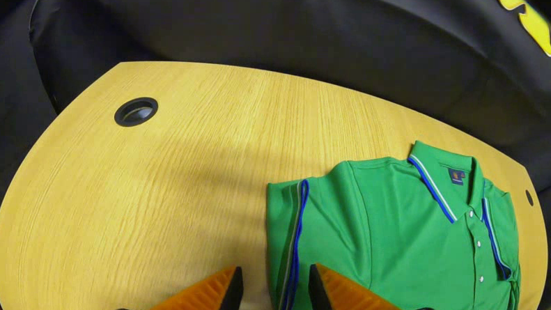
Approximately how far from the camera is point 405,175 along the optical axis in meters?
0.210

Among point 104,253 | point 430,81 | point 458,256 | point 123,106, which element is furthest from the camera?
point 430,81

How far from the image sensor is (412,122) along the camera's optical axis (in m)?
0.300

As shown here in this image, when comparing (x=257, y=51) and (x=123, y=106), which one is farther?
(x=257, y=51)

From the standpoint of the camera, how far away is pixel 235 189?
170mm

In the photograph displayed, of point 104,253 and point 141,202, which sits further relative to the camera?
point 141,202

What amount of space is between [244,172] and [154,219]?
0.279 ft

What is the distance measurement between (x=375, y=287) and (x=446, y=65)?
0.358 m

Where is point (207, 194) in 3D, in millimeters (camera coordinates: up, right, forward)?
(-34, -53, 163)

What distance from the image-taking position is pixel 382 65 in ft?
0.922

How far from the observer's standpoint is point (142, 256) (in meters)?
0.119

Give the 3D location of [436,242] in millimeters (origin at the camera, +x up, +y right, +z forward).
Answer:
(-90, 155, 157)

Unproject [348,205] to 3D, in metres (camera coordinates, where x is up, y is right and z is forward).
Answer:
(-0.046, 0.060, 0.171)

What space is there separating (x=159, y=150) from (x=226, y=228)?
0.340 feet

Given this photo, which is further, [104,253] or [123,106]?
[123,106]

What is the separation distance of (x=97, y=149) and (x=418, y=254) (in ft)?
1.067

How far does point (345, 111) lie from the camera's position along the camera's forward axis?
276 millimetres

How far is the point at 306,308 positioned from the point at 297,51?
1.090 feet

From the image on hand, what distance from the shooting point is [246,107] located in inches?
9.62

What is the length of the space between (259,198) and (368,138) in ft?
0.521

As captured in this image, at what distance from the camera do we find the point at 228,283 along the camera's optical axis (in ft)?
0.348

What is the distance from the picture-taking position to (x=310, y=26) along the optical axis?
0.252 metres

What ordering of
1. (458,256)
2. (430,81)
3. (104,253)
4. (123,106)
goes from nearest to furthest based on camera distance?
1. (104,253)
2. (458,256)
3. (123,106)
4. (430,81)
